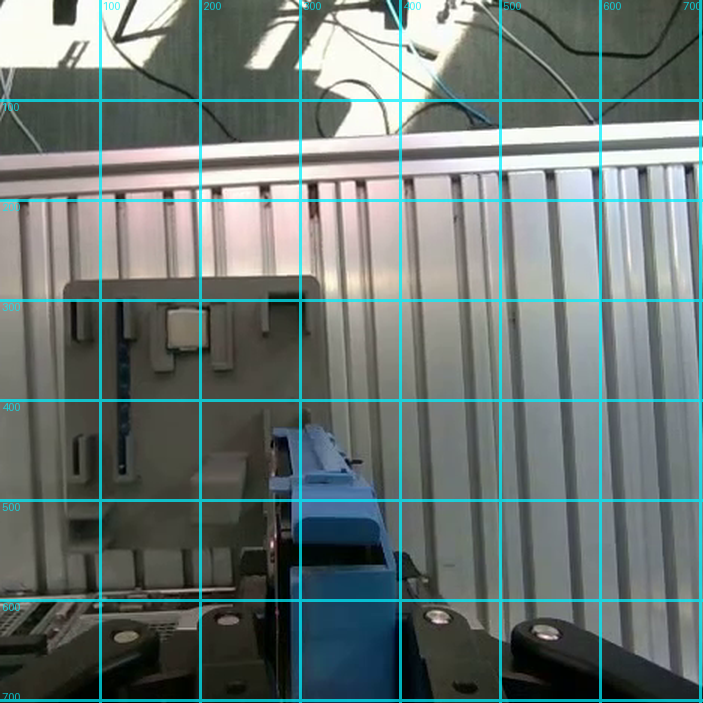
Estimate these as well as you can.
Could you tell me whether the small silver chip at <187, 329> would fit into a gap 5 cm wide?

Yes

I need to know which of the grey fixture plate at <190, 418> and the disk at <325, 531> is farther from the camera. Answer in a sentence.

The grey fixture plate is farther.

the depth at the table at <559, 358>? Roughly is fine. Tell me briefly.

Looks like 49 cm.

